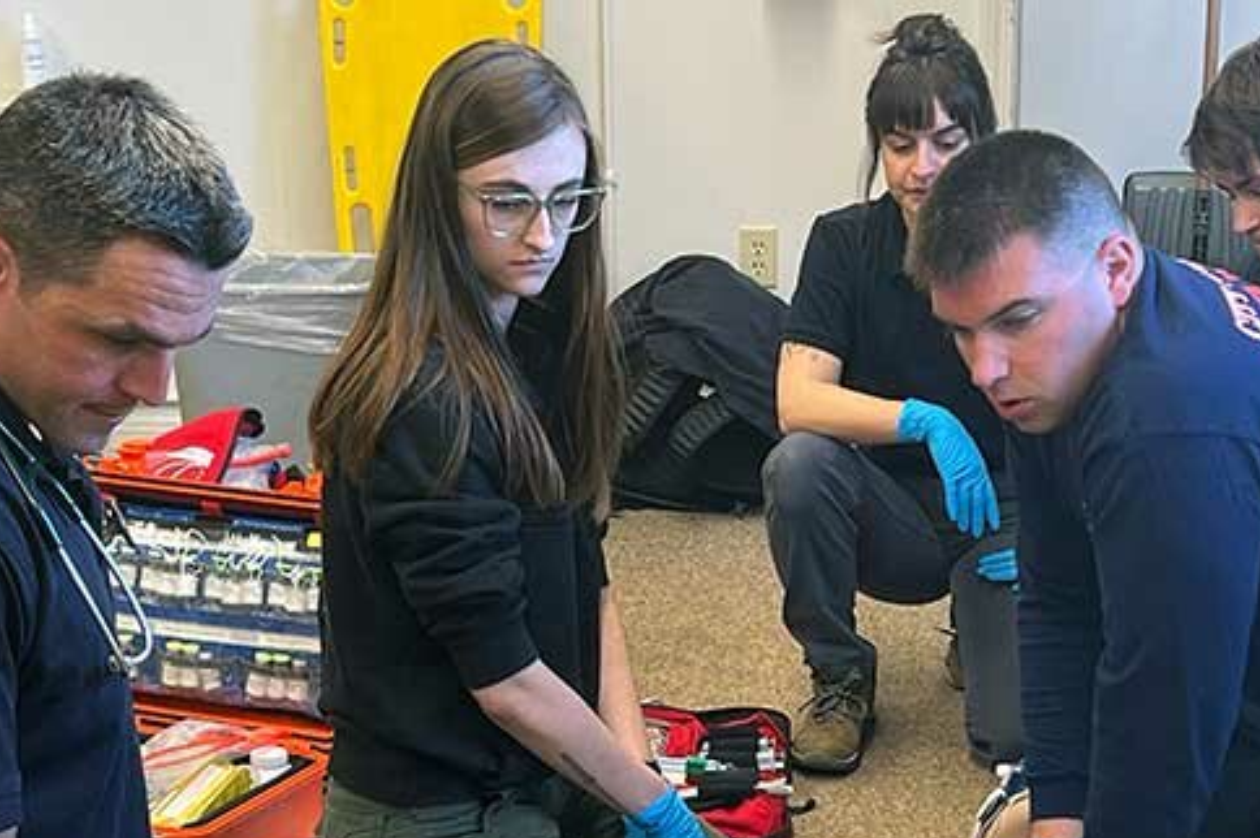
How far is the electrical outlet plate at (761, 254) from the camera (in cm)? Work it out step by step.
Opposite edges: (764, 225), (764, 287)
Physical size ≈ 12.3 cm
Apparent size = 287 - 225 = 62 px
Focal length ≈ 2220 px
Distance = focal length × physical size / apparent size = 2220 × 12.3 / 62 = 440.4 cm
